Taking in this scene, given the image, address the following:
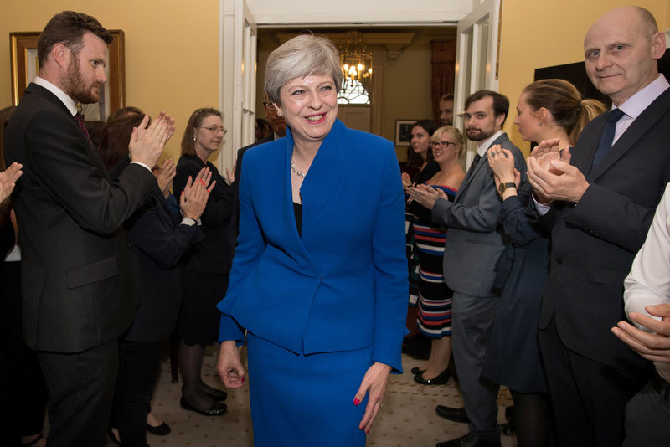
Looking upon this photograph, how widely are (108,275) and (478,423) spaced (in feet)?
6.43

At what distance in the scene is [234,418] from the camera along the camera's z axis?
2998 millimetres

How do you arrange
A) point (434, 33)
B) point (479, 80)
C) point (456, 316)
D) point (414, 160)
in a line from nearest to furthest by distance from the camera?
point (456, 316) < point (479, 80) < point (414, 160) < point (434, 33)

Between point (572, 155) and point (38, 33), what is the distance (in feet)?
16.0

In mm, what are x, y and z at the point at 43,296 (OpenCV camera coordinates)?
(-1025, 257, 1695)

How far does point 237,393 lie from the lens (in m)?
3.32

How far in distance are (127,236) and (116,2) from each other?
355 centimetres

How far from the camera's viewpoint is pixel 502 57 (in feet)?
14.4

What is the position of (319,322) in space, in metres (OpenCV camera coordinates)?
(-0.04, 0.29, 1.39)

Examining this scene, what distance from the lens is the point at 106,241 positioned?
1.81 meters

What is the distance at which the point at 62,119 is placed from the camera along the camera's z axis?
1662 millimetres

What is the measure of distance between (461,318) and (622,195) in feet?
4.26

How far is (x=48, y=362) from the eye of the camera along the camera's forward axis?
5.75 ft

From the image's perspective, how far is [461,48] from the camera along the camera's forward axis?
15.1 feet

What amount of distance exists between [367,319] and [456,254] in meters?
1.42

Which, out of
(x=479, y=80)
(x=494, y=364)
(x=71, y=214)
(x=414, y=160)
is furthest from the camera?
(x=414, y=160)

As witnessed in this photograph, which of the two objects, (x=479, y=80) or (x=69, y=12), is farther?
(x=479, y=80)

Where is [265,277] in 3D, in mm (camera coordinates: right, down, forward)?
(-217, 167, 1496)

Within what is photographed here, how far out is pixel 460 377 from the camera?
8.70 feet

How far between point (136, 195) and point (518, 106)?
1853mm

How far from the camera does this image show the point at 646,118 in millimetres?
1554

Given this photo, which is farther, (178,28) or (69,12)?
(178,28)

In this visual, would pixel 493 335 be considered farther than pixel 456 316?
No
